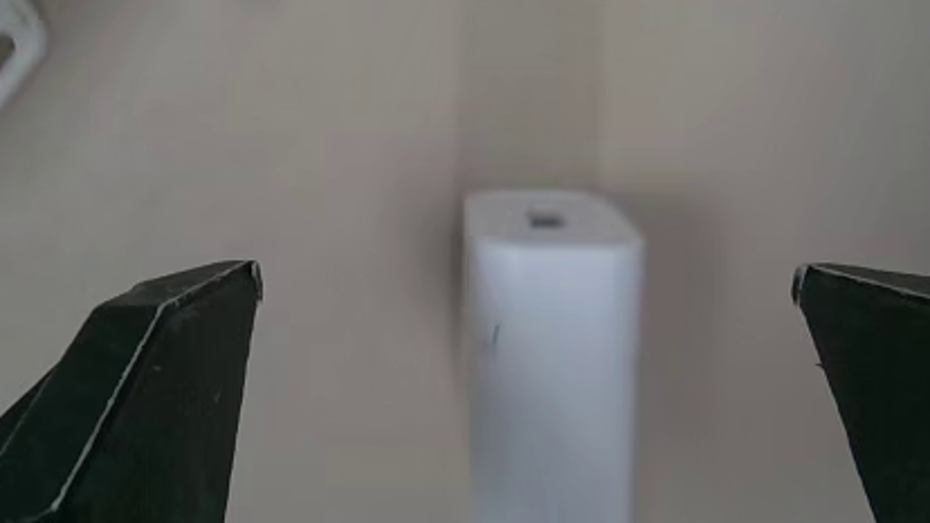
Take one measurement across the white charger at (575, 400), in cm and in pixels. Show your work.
Real size ≈ 2.3 cm
Edges: (468, 398), (637, 402)
Apparent size = √((637 − 468)² + (402 − 398)²) = 169 px
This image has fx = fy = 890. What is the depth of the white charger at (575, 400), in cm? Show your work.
Depth = focal length × real size ÷ apparent size = 890 × 2.3 ÷ 169 = 12.1 cm
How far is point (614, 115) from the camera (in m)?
0.150
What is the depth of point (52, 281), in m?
0.148
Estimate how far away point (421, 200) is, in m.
0.150
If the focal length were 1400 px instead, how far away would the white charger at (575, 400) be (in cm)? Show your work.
Depth = focal length × real size ÷ apparent size = 1400 × 2.3 ÷ 169 = 19.1 cm
